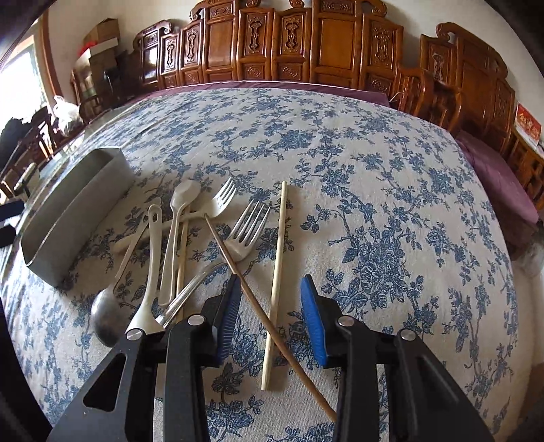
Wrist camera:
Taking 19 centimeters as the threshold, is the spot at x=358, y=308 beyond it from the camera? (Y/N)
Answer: N
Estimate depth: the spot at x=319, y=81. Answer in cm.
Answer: Around 89.3 centimeters
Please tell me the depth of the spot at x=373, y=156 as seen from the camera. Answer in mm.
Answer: Around 258 millimeters
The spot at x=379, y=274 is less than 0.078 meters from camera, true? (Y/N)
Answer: N
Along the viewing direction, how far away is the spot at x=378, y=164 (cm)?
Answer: Around 24.6 centimeters
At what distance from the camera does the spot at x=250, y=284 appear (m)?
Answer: Around 0.158 meters
